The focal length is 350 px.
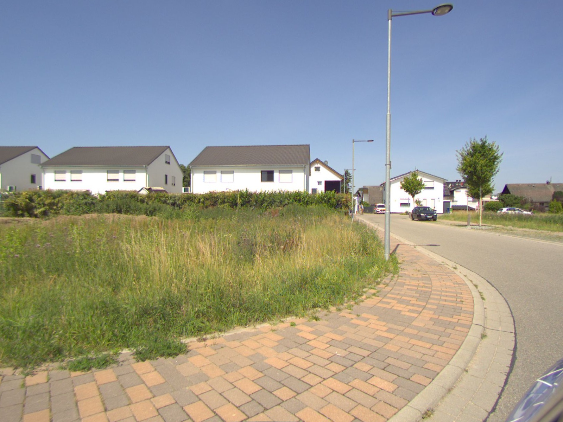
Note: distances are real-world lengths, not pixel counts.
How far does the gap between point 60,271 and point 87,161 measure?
145ft

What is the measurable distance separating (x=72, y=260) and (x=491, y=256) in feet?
35.0

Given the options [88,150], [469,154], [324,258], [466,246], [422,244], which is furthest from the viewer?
[88,150]

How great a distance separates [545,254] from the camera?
1062cm

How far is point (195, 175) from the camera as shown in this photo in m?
41.7

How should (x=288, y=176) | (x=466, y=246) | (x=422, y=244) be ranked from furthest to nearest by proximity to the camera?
(x=288, y=176) → (x=422, y=244) → (x=466, y=246)

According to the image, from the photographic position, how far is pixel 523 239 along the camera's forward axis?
1478 cm

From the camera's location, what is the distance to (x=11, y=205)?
30.0 meters

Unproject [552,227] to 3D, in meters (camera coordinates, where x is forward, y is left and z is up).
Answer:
(20.10, -15.08, -0.89)

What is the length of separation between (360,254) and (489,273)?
9.11 ft

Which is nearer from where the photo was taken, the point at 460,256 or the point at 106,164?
the point at 460,256

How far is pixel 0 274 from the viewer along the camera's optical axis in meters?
4.59

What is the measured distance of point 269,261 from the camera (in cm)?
792

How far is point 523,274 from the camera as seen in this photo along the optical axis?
777 cm

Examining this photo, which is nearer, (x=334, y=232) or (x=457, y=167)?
(x=334, y=232)

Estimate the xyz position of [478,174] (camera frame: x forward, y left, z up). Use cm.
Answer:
(2333, -1280, 231)

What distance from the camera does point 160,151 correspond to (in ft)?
152

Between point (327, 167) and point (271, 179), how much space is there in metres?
25.9

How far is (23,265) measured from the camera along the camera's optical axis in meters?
5.19

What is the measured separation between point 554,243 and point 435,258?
626 centimetres

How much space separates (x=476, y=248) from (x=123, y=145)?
4801 centimetres

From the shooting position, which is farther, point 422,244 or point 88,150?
point 88,150

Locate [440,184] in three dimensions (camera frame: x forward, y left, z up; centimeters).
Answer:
(6144, -2739, 450)
